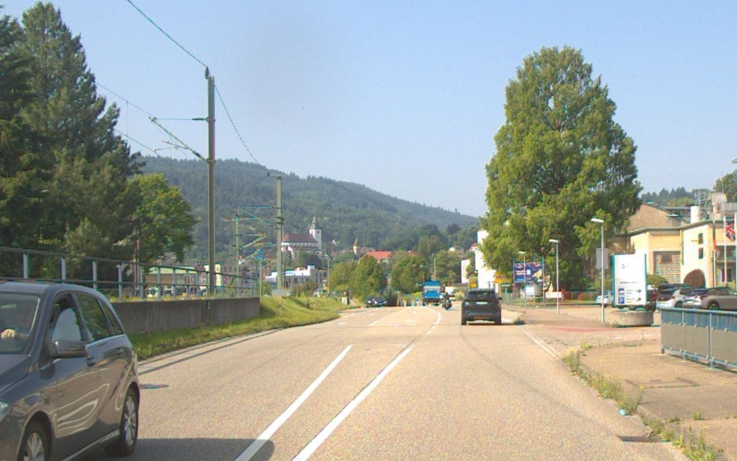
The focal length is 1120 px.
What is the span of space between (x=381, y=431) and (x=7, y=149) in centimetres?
5852

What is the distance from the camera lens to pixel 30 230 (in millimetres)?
66979

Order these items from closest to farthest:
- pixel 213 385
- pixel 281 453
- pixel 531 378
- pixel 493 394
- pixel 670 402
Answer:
pixel 281 453, pixel 670 402, pixel 493 394, pixel 213 385, pixel 531 378

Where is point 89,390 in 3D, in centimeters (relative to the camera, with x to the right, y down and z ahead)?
(-221, 122, 910)

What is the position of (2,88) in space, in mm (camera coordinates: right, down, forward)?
(-21093, -7782, 67484)

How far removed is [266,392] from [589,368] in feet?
23.3

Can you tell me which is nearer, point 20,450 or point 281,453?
point 20,450

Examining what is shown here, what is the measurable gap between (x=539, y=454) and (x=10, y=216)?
59.7 metres

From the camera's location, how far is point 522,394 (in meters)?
17.7

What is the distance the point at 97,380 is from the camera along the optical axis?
939 centimetres

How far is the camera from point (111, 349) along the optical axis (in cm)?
950

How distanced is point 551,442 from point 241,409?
5.09m

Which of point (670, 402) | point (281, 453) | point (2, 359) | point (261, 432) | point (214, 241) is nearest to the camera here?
point (2, 359)

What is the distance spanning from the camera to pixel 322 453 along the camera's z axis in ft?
35.7

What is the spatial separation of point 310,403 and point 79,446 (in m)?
7.32

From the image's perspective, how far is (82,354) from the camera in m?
9.24

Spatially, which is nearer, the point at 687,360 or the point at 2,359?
the point at 2,359

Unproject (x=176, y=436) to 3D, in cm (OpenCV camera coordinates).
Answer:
(-208, 215, 1237)

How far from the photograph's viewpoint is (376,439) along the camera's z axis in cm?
1196

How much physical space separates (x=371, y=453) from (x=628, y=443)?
9.59 ft

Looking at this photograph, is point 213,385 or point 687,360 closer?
point 213,385

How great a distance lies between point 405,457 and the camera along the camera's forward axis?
10.7 m

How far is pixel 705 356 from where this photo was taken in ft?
66.3
